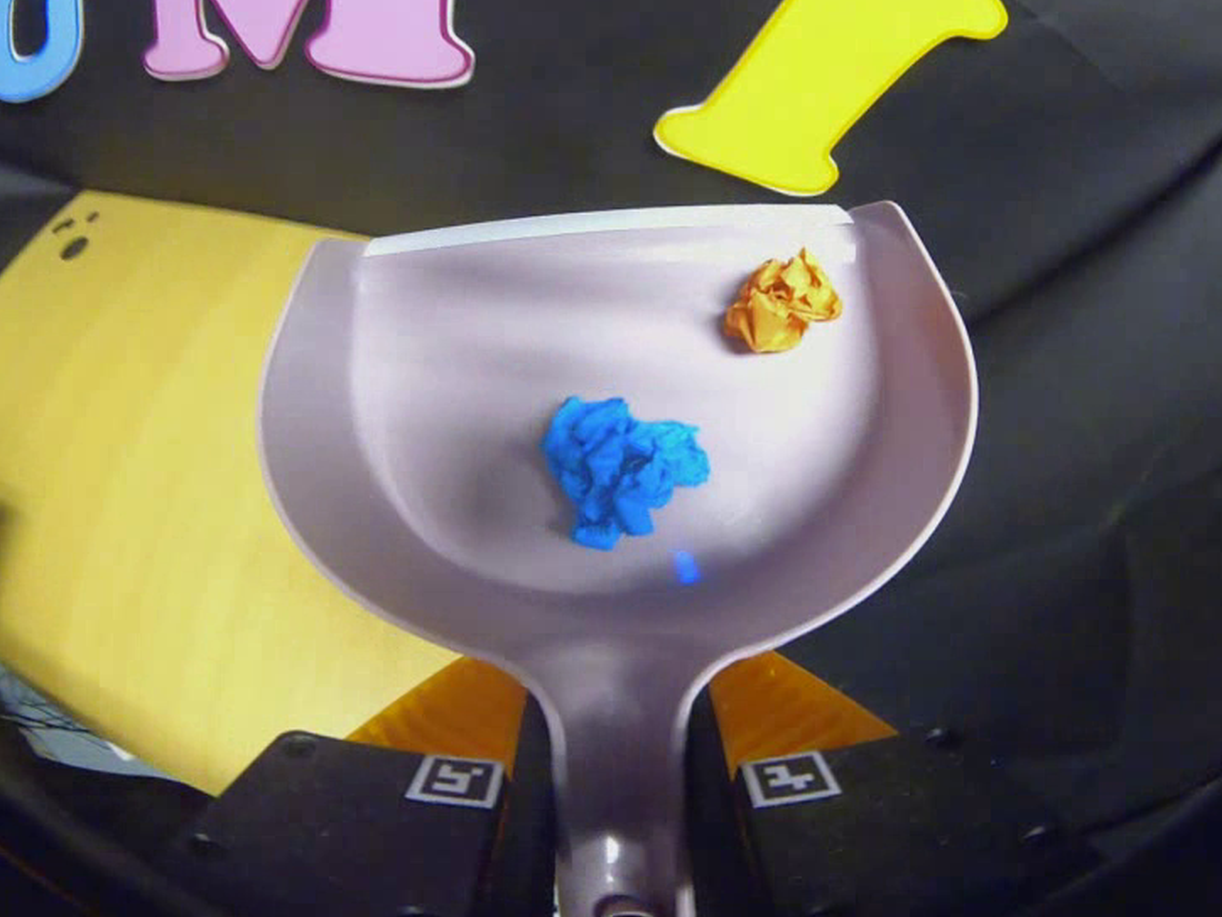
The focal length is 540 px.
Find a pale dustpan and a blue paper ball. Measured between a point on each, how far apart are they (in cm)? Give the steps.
Pale dustpan: at (443, 360), depth ~ 16.5 cm
Blue paper ball: at (621, 465), depth ~ 14.7 cm
Offset in the image plane ~ 6.6 cm
Depth offset = 16.5 - 14.7 = 1.8 cm
Total distance = sqrt(offset in the image plane**2 + depth offset**2) = sqrt(6.6**2 + 1.8**2) = 6.8 cm
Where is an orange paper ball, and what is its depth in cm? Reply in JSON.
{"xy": [782, 303], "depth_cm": 15.8}
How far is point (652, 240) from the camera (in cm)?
16.2
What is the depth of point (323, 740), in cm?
6.3
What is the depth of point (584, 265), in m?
0.164
